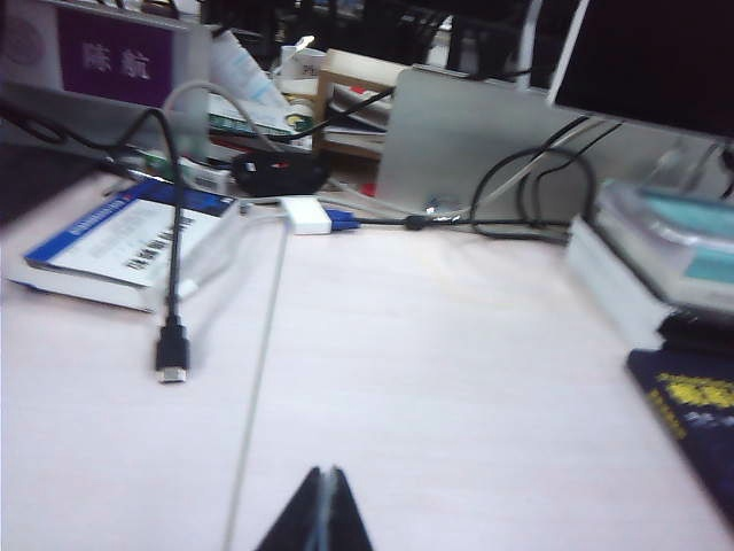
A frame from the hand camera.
Question: Left or right of the gripper: the blue-and-white box @ x=120, y=241?
Answer: left

Question: Suppose you drive the end effector forward by 17 inches. Would you still come up short of the book @ x=694, y=419?
Answer: no

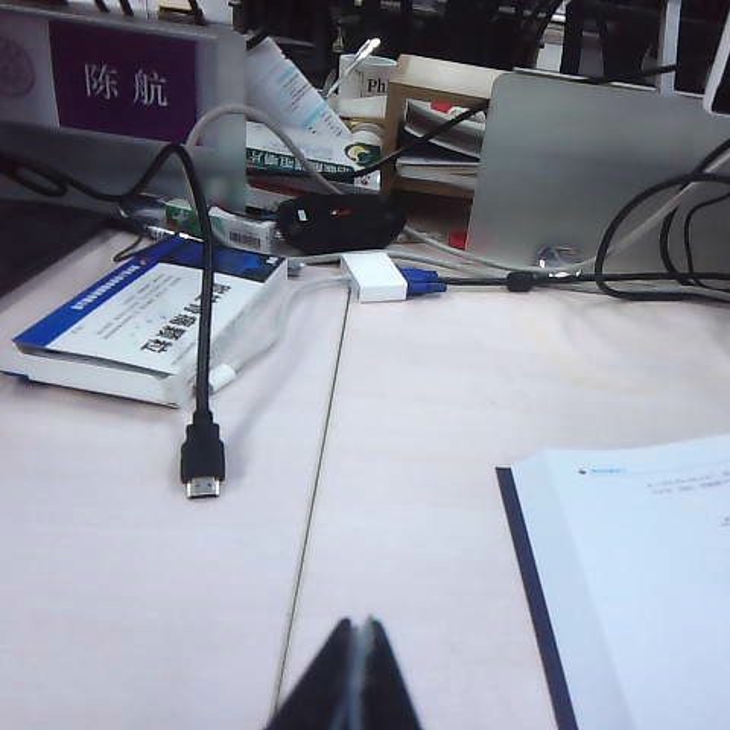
Question: Left or right of the gripper: the blue-white booklet @ x=148, y=320?
Answer: left

Question: Suppose you drive the end effector forward by 20 inches. Would you still come up short of the blue-white booklet @ x=148, y=320?
Answer: no

